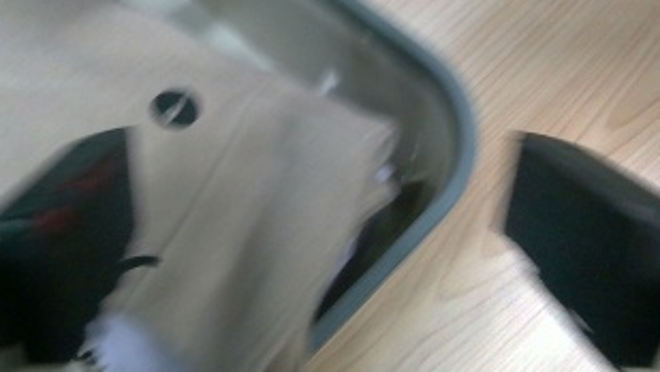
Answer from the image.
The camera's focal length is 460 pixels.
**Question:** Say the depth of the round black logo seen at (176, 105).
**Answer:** 0.141 metres

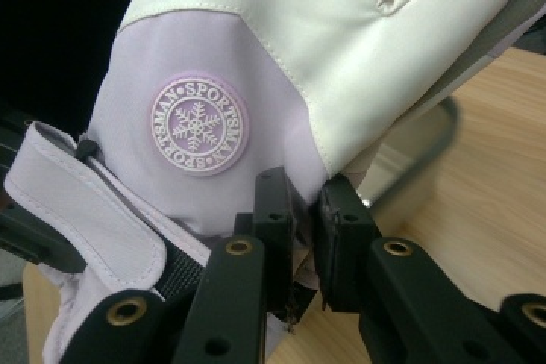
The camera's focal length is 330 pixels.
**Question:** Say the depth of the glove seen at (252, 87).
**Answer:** 0.094 metres

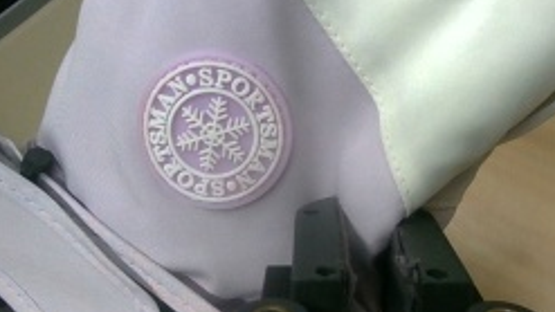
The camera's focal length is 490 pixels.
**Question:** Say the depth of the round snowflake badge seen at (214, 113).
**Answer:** 0.092 metres

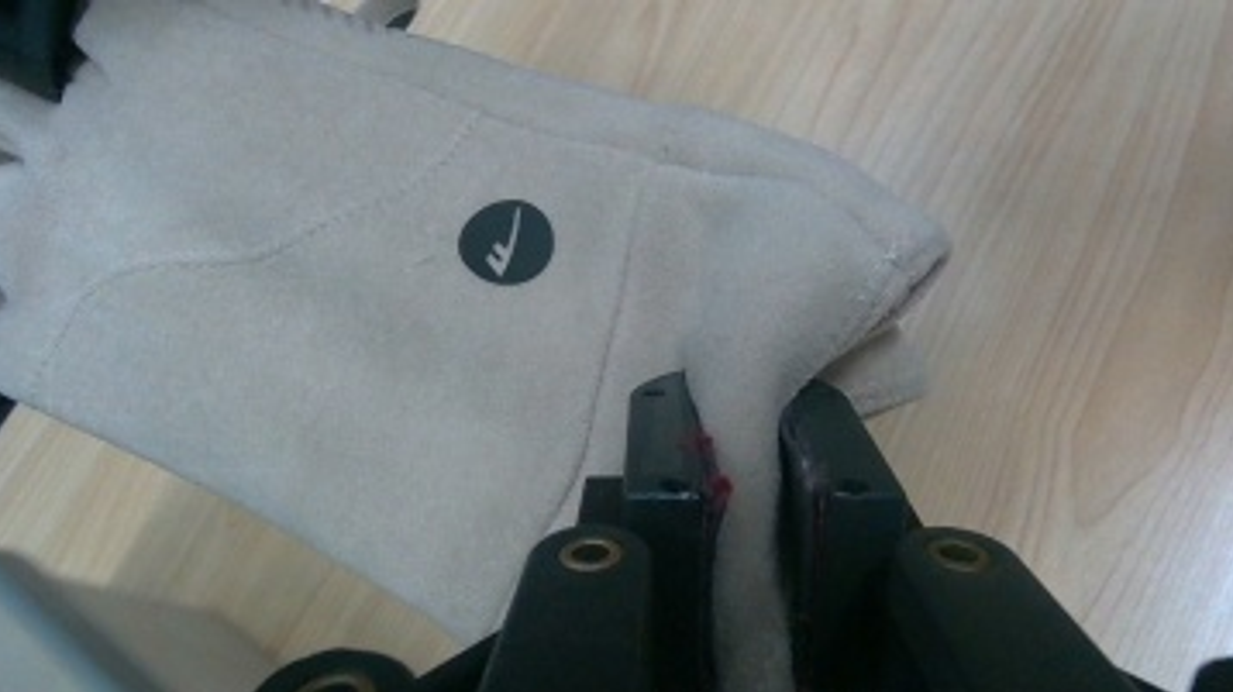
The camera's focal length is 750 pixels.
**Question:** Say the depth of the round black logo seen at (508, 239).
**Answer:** 0.138 metres

